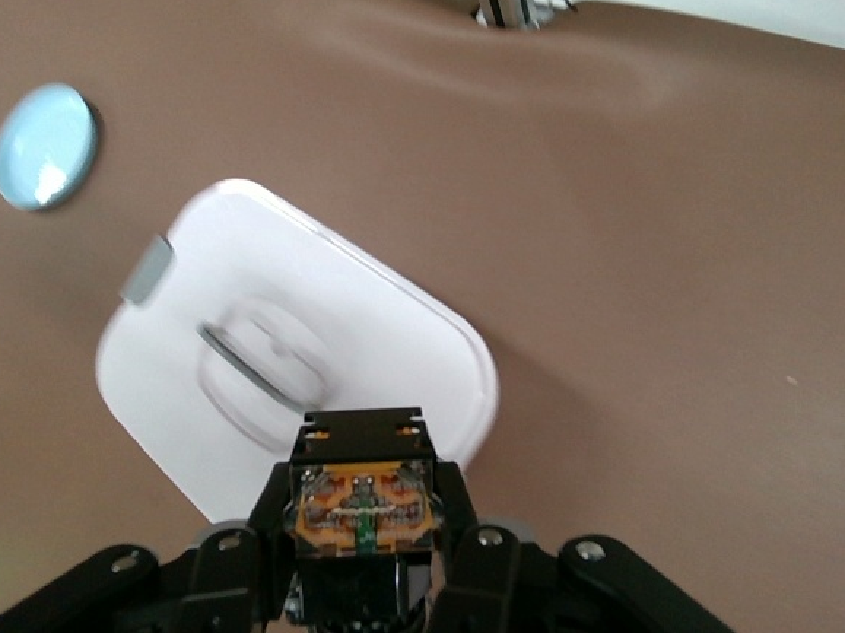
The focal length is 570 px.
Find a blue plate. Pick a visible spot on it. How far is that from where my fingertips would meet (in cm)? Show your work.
Where the fingertips would meet: at (367, 490), depth ≈ 16.4 cm
Blue plate: at (45, 143), depth ≈ 81.4 cm
Ahead = object depth - fingertip depth = 81.4 - 16.4 = 65.0 cm
Right of the fingertips ≈ -51.1 cm
Down from the fingertips ≈ -26.6 cm
Total distance = √(ahead² + right² + down²) = √(65.0² + (-51.1)² + (-26.6)²) = 86.9 cm
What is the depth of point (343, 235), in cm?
61.9
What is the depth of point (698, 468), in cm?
46.0
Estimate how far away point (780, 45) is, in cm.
50.6
